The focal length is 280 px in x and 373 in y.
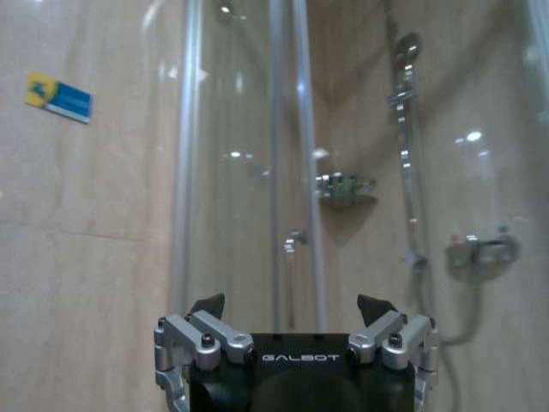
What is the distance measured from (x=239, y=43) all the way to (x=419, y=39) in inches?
31.61

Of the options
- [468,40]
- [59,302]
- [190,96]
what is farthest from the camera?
[468,40]

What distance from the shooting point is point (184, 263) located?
800 millimetres

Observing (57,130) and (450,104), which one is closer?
(57,130)

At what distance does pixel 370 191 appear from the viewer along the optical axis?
1.31 meters

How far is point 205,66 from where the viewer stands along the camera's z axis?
931 mm

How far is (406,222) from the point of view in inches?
47.26

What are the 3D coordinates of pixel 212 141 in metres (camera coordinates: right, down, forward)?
(-0.205, -0.173, 0.903)

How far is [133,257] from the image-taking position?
2.366ft

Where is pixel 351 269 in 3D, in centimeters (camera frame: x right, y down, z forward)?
(36.6, 20.9, 135.0)

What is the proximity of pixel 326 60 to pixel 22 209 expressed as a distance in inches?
57.26

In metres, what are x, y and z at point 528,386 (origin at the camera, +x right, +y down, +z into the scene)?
(0.796, 0.410, 0.872)

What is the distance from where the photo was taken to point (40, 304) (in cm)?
58.7

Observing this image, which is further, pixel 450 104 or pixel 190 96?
pixel 450 104

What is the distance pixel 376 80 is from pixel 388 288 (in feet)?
2.50

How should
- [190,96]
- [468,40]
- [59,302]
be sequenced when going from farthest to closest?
[468,40] > [190,96] > [59,302]

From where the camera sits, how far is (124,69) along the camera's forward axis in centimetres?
78.1

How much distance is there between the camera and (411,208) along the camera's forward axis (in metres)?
1.19

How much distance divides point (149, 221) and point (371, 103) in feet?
3.65

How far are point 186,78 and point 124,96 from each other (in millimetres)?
197

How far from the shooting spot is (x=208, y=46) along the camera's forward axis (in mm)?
949

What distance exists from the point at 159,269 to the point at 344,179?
34.06 inches

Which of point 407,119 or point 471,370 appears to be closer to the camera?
point 471,370
